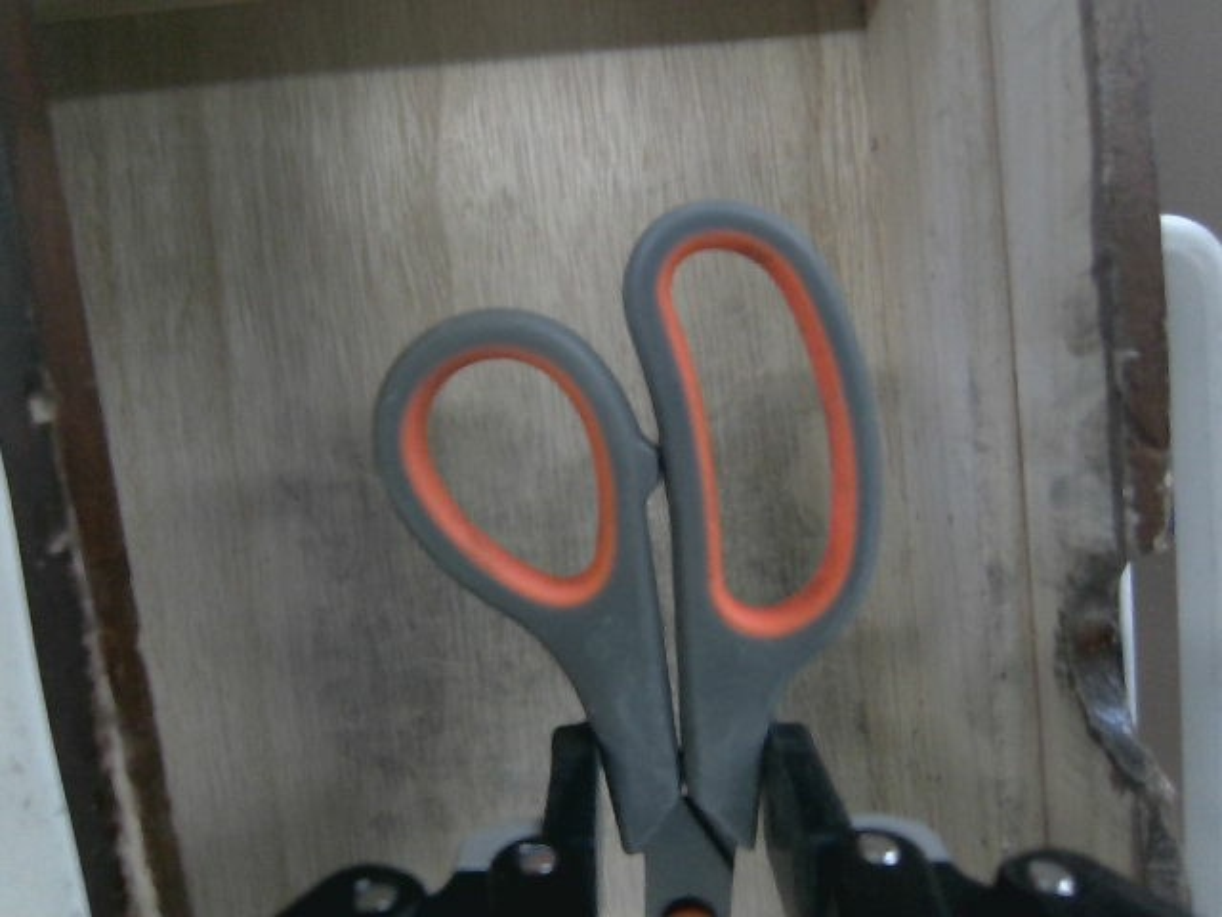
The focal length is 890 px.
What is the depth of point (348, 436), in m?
0.203
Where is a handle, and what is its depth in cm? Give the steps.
Location: (760, 644)
Edge pixels: (673, 531), (880, 504)
Size in pixels = sqrt((880 - 673)^2 + (531 - 504)^2) = 209 px
Real size: about 3.5 cm
Distance = focal length * real size / size in pixels = 890 * 3.5 / 209 = 14.9 cm
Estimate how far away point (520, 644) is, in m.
0.211
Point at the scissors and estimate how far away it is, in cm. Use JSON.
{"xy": [684, 797], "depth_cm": 15.0}
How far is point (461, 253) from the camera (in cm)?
20.1
